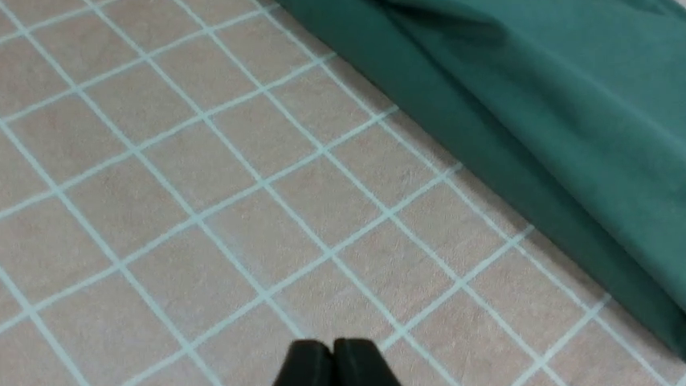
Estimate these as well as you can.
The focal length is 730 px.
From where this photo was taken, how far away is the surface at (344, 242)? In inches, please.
13.0 in.
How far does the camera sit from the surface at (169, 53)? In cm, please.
37.4 cm.
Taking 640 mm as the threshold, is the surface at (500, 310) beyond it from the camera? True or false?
False.
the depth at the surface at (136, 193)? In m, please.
0.322 m.
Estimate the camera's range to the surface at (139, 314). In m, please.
0.290 m.
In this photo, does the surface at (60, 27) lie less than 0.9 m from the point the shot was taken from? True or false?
True.
